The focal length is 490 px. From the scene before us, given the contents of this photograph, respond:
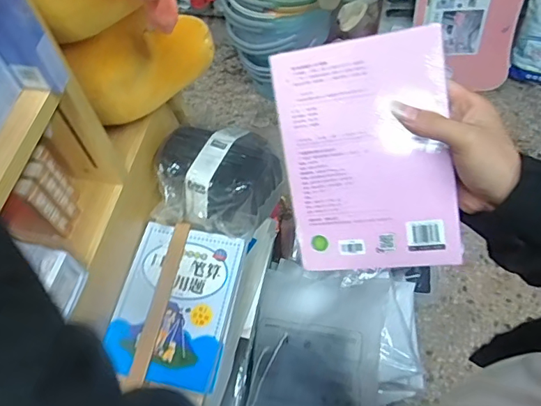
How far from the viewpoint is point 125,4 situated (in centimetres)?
61.5

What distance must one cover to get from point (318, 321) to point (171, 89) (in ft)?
2.133

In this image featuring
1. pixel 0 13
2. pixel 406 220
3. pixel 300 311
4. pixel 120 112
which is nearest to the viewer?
pixel 406 220

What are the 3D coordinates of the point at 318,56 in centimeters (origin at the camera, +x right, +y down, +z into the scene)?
(4.3, -13.0, 42.8)

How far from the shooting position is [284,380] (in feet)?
3.610

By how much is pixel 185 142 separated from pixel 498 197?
2.247 ft

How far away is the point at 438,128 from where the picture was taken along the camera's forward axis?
0.396 meters

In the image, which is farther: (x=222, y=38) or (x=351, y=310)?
(x=222, y=38)

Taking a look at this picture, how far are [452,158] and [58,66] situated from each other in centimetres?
47.8

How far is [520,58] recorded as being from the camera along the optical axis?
1.900 metres

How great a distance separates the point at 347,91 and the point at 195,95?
5.431 feet

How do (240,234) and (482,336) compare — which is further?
(482,336)

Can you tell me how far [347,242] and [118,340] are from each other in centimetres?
61.3

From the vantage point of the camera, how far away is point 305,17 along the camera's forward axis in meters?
1.578

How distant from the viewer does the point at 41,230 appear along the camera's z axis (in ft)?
2.444

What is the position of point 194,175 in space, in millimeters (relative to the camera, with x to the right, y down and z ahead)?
(-149, -54, 948)

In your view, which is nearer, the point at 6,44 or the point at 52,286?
the point at 6,44

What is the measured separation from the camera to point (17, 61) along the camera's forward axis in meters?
0.584

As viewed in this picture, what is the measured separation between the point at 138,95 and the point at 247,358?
653 millimetres

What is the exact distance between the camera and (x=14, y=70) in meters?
0.596

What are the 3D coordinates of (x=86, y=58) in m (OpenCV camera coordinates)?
(-0.273, -0.214, 0.708)

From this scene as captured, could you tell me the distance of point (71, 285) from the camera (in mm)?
762

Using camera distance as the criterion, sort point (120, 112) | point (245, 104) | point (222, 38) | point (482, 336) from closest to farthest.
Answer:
point (120, 112) → point (482, 336) → point (245, 104) → point (222, 38)
